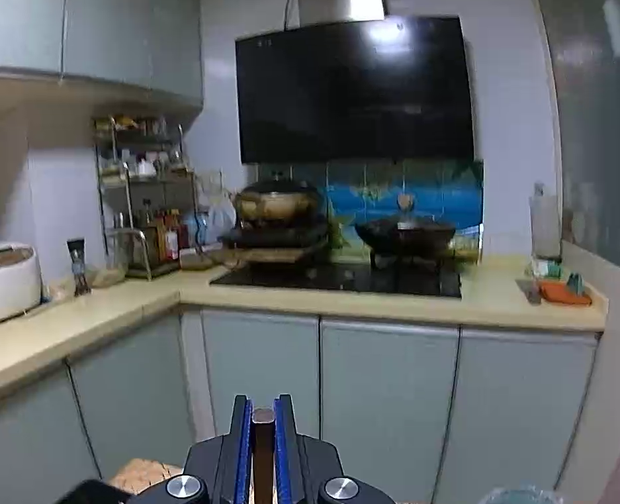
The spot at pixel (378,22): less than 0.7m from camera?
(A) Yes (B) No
B

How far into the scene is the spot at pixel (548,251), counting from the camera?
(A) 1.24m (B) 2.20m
A

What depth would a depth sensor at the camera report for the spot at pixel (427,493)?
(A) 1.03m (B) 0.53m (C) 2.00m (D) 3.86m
A

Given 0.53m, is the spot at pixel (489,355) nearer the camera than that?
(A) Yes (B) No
B

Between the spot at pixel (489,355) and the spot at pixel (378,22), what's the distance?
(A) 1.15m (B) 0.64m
A

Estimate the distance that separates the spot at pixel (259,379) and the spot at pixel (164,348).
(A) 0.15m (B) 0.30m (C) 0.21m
B

